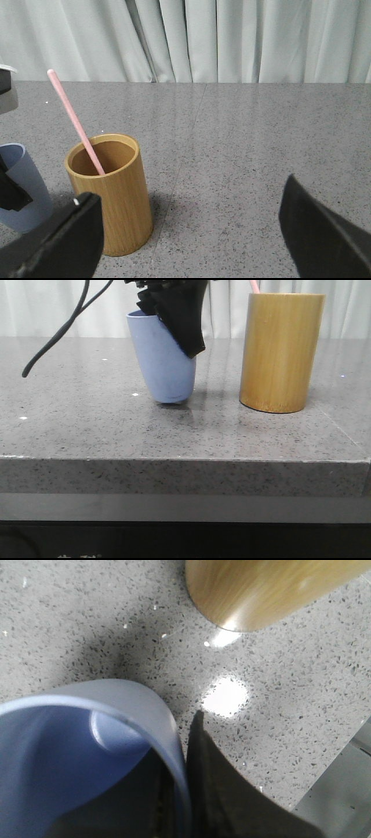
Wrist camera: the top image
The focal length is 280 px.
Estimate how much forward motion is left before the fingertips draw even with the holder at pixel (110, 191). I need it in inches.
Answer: 6.3 in.
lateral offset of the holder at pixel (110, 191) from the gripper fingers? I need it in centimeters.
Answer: 8.0 cm left.
